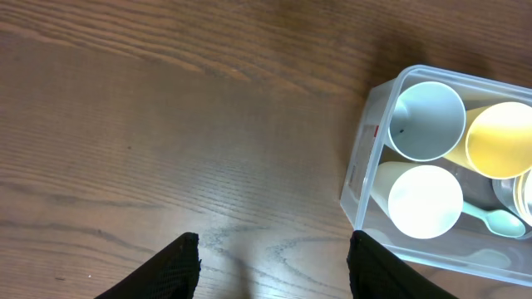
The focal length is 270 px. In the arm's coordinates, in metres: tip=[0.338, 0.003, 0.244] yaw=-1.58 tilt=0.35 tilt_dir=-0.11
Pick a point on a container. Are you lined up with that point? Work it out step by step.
Container: pixel (474, 249)
Where the gripper would land: (259, 154)
Offset right in the picture ≈ 0.301 m
Offset up in the picture ≈ -0.133 m
Picture right, in the arm's axes = (cos(yaw), sin(yaw)) = (cos(-1.58), sin(-1.58)) = (-0.009, -1.000)
Picture up, in the arm's axes = (-sin(yaw), cos(yaw)) = (1.000, -0.009)
Move = offset right × picture right + offset up × picture up = 0.301 × (-0.009, -1.000) + (-0.133) × (1.000, -0.009) = (-0.136, -0.300) m
Target = tip + move = (0.338, 0.003) + (-0.136, -0.300) = (0.202, -0.297) m
Distance to move = √((-0.136)² + (-0.300)²) = 0.329 m
Lined up (within 0.02 m)? 0.329 ≥ 0.02, so no
